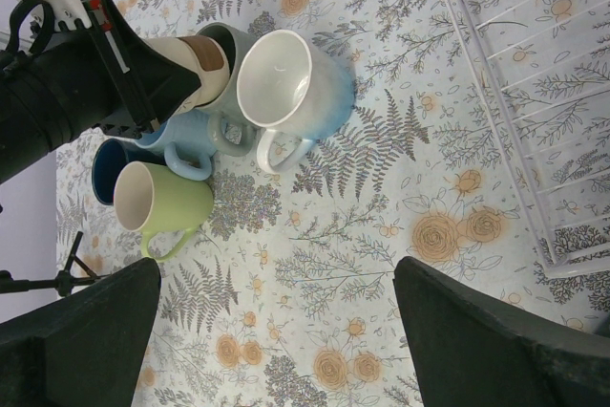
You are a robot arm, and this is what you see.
From the camera's view, relative to the white-and-blue cup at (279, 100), the green mug is on the left.
The answer for where the green mug is vertically in the image relative to the white-and-blue cup is down.
